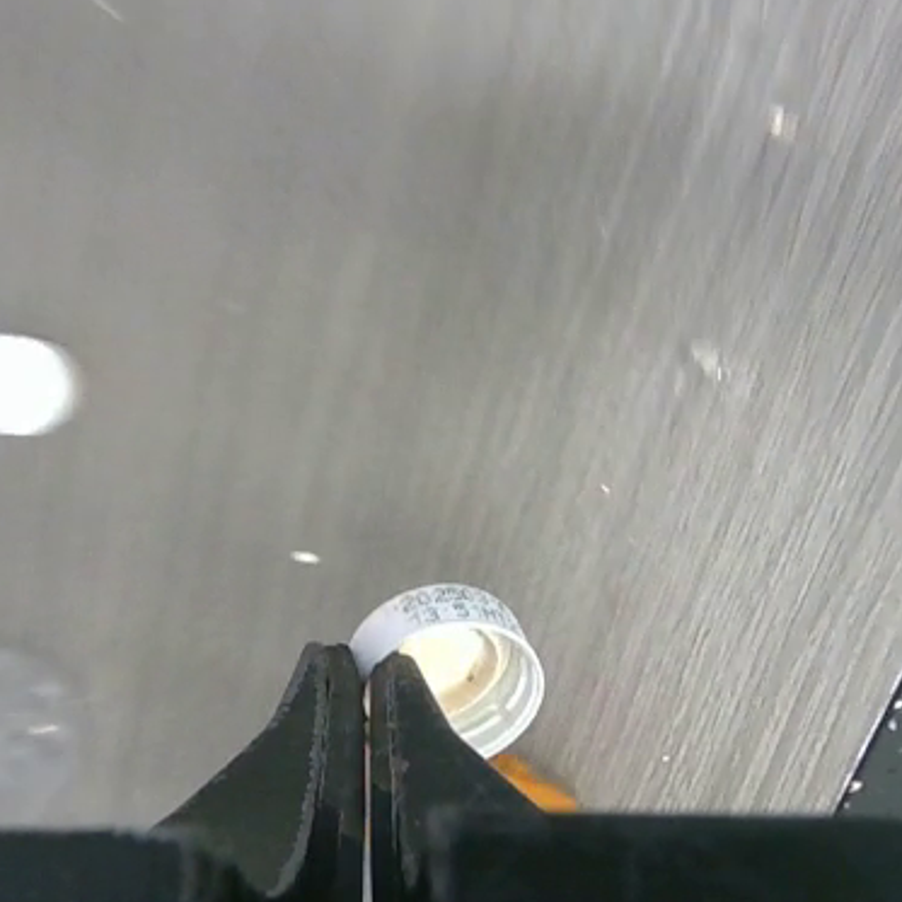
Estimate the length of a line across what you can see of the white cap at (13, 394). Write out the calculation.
True size: about 3.2 cm
Edge pixels: (13, 334), (13, 436)
Apparent size = 436 - 334 = 102 px
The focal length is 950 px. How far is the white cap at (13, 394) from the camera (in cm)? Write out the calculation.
Depth = focal length * true size / apparent size = 950 * 3.2 / 102 = 29.8 cm
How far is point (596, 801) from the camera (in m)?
0.321
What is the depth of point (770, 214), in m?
0.263
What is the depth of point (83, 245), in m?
0.290
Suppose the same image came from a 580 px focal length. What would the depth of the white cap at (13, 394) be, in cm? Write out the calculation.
Depth = focal length * true size / apparent size = 580 * 3.2 / 102 = 18.2 cm
